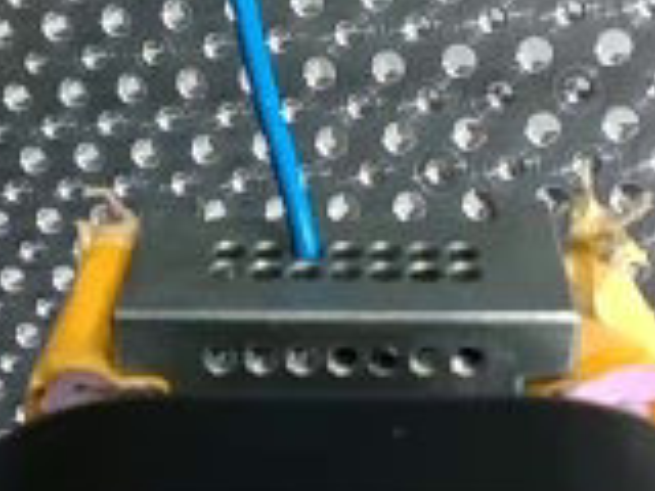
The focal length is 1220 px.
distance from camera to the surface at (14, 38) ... 363 millimetres
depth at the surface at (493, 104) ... 319 millimetres
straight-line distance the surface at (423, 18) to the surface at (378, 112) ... 29 millimetres
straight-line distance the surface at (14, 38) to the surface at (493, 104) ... 145 millimetres
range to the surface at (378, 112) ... 331 millimetres
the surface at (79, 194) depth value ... 377 millimetres
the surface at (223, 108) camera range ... 348 millimetres
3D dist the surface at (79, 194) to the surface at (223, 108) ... 59 millimetres
